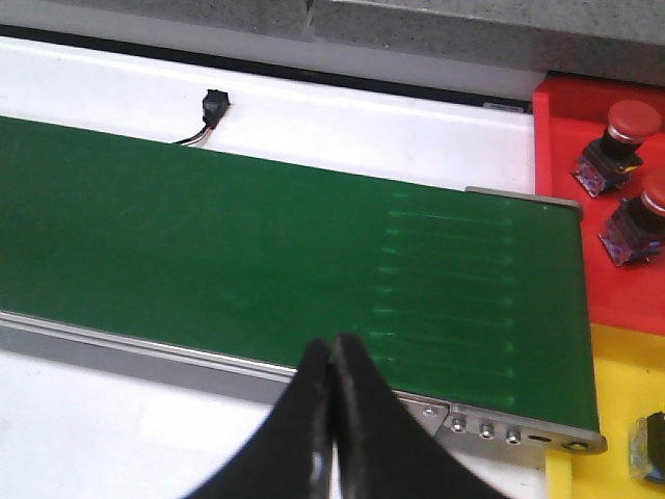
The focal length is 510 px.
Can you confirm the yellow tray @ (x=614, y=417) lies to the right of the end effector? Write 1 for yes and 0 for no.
1

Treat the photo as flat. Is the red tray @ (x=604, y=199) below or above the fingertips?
above

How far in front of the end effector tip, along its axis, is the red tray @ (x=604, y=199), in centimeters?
31.9 cm

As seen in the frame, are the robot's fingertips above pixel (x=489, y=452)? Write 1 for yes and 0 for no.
1

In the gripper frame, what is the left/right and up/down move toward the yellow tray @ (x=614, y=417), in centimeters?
right by 18.2 cm, down by 15.4 cm

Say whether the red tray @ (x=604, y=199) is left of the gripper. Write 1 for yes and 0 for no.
0

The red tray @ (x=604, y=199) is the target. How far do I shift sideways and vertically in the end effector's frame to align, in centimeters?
right by 23.2 cm, down by 5.1 cm

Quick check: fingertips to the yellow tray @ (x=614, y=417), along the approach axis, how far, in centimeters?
16.9 cm

